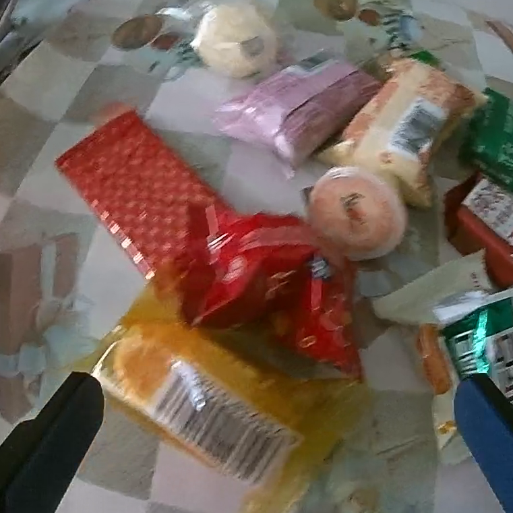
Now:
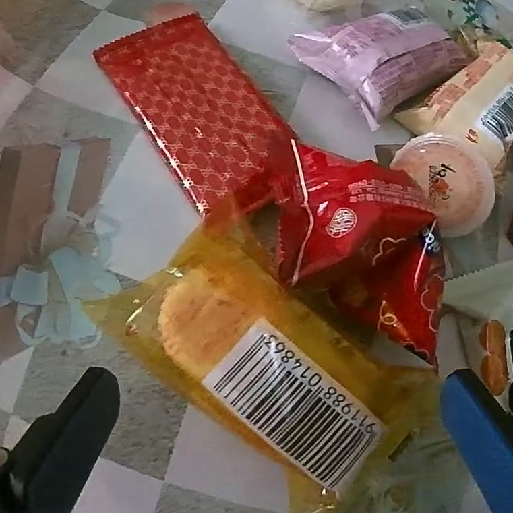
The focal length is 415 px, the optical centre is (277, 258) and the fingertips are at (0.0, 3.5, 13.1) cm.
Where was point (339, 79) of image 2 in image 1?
[255, 139]
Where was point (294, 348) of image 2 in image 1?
[207, 377]
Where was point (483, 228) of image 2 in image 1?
[416, 239]
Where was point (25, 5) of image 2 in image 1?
out of view
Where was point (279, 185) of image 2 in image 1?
[195, 248]
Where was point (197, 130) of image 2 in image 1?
[141, 213]
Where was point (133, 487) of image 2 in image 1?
[124, 509]
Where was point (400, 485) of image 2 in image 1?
[363, 489]
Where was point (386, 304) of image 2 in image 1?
[305, 329]
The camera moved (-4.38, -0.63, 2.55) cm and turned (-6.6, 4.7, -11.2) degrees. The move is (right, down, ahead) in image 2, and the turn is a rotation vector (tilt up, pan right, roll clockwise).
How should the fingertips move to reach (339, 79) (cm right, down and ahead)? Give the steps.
Same point in image 1: (255, 139)
Lens distortion: large, but it mostly cancels out here
With the camera's turn undone = (255, 139) rotated by (6.6, -4.7, 11.2) degrees = (249, 79)
Disparity in x = 249 - 339 = -90 px
Pixels from centre = 249 - 277 = -28 px
Depth = (focal length * move right - pixels from centre * move ahead) / disparity = (415 * (-4.38) - (-28) * 2.55) / (-90) = (-1817.7 - (-71.4)) / (-90) = -1746.3 / (-90) = 19.4 cm
Right of the camera ≈ 3.1 cm
Down from the camera ≈ -9.0 cm
Offset = (right, down, depth) - fingertips = (3.1, -9.0, 19.4) - (0.0, 3.5, 13.1) = (3.1, -12.5, 6.3) cm
Would closing now pinch that exact spot? no
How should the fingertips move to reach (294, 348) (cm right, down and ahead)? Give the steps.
Same point in image 1: (207, 377)
Lens distortion: small
With the camera's turn undone = (207, 377) rotated by (6.6, -4.7, 11.2) degrees = (156, 310)
Disparity in x = 156 - 294 = -138 px
Pixels from centre = 156 - 277 = -121 px
Depth = (focal length * move right - pixels from centre * move ahead) / disparity = (415 * (-4.38) - (-121) * 2.55) / (-138) = (-1817.7 - (-308.55)) / (-138) = -1509.15 / (-138) = 10.9 cm
Right of the camera = (x - centre x) * depth / focal length = (294 - 277) * 10.9 / 415 = 0.4 cm
Down from the camera = (y - centre y) * depth / focal length = (348 - 258) * 10.9 / 415 = 2.4 cm
Offset = (right, down, depth) - fingertips = (0.4, 2.4, 10.9) - (0.0, 3.5, 13.1) = (0.4, -1.1, -2.2) cm
Would closing now pinch that exact spot? maybe
